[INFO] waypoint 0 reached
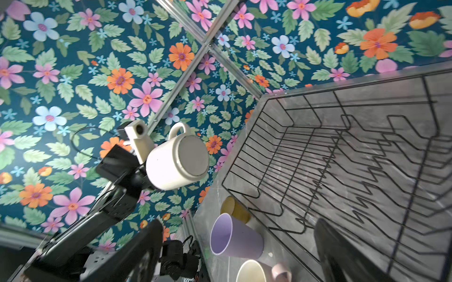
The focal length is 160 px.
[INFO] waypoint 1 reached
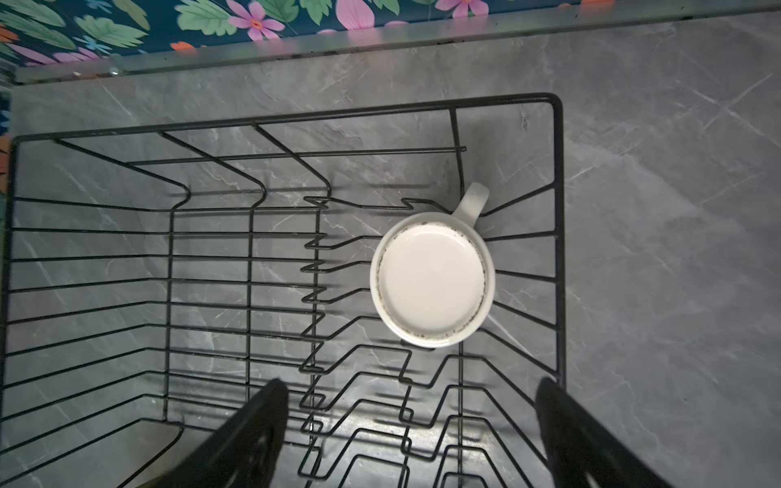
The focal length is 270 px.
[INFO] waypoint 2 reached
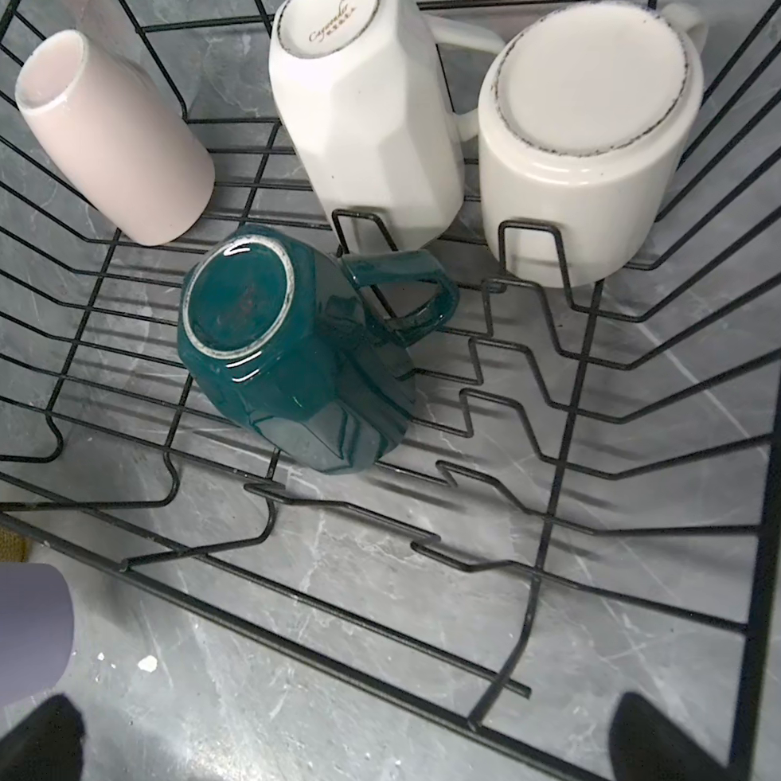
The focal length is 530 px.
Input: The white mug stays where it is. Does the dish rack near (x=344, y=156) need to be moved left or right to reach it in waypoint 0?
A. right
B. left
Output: B. left
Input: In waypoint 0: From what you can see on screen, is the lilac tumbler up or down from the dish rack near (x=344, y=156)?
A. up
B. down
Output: B. down
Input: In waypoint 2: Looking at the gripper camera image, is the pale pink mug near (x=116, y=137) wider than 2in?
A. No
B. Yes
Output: B. Yes
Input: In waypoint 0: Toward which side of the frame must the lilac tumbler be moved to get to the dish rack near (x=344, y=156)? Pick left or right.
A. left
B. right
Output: B. right
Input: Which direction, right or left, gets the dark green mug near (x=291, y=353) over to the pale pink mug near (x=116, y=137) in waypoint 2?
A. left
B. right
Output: A. left
